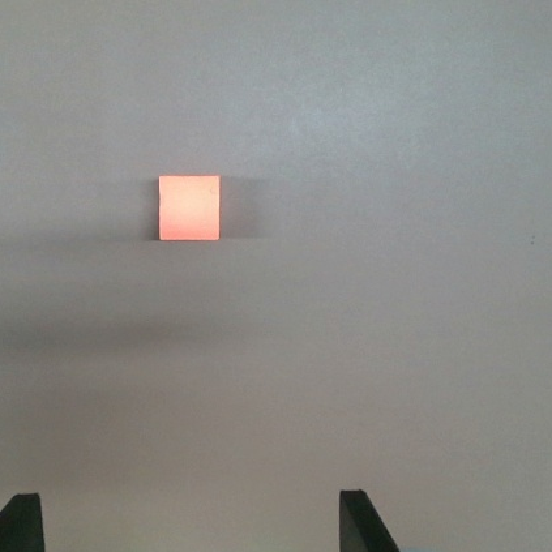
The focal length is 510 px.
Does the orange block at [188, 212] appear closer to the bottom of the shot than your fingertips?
no
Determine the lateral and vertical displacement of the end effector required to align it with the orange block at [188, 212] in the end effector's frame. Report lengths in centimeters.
2.2cm left; 12.1cm up
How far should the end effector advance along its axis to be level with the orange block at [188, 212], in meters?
approximately 0.349m
